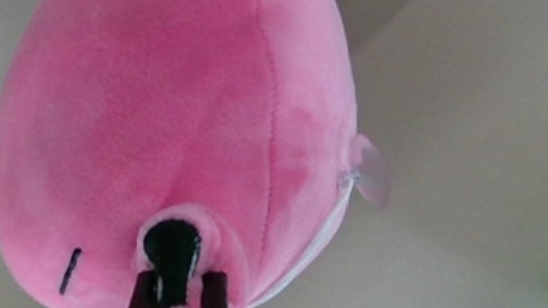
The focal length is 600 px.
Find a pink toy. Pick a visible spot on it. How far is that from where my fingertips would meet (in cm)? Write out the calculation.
Where the fingertips would meet: pixel (181, 304), depth ≈ 16.4 cm
Pink toy: pixel (178, 89), depth ≈ 17.5 cm
Ahead = object depth - fingertip depth = 17.5 - 16.4 = 1.1 cm
Right of the fingertips ≈ -0.2 cm
Down from the fingertips ≈ -5.8 cm
Distance = √(ahead² + right² + down²) = √(1.1² + (-0.2)² + (-5.8)²) = 5.9 cm
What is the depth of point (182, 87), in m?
0.175
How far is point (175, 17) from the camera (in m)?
0.182
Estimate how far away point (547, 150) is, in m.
0.389
